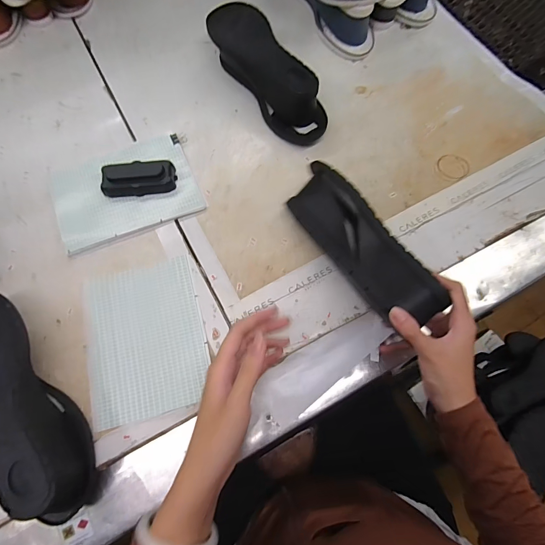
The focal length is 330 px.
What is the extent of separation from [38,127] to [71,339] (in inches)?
14.83

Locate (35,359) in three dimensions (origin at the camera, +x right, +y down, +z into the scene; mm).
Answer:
(-307, 113, 417)

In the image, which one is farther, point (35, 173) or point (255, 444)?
point (35, 173)

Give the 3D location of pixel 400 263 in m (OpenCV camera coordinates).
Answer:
(0.147, -0.010, 0.392)

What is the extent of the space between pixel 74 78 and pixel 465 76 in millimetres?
695

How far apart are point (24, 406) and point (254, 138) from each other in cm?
48.5

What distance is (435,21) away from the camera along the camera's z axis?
0.671 metres

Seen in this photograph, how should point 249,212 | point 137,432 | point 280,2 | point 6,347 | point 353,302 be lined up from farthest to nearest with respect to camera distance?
point 280,2, point 249,212, point 353,302, point 137,432, point 6,347

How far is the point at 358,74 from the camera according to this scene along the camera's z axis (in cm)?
62.0

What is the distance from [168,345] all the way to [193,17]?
61.3 centimetres

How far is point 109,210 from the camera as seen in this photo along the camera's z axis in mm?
498

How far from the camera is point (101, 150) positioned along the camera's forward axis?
54.6cm

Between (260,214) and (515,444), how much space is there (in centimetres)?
62.9

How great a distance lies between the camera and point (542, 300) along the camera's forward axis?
1221 mm

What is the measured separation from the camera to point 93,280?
461 millimetres

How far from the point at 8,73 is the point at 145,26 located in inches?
10.23

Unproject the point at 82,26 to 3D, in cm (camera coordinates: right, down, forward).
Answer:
(-36.2, -46.5, 64.2)

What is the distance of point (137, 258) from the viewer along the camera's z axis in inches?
18.70

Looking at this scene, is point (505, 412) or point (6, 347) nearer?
point (6, 347)

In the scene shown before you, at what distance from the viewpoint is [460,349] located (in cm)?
36.5

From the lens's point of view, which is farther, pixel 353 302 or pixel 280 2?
pixel 280 2

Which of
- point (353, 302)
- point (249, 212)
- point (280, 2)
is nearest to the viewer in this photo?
point (353, 302)

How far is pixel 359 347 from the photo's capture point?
0.463m
